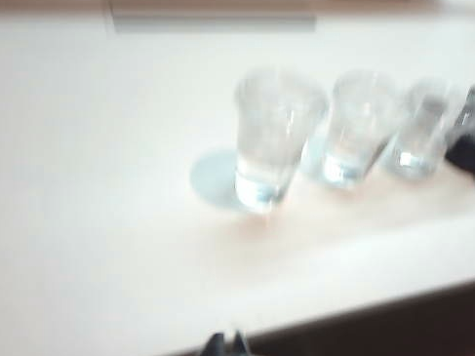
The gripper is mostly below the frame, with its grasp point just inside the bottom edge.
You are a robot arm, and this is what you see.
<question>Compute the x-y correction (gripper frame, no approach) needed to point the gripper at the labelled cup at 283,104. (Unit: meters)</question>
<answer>It's 0.018 meters right and 0.072 meters down in the gripper's frame.</answer>
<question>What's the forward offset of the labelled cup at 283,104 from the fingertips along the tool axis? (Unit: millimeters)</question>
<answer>348 millimeters forward.</answer>
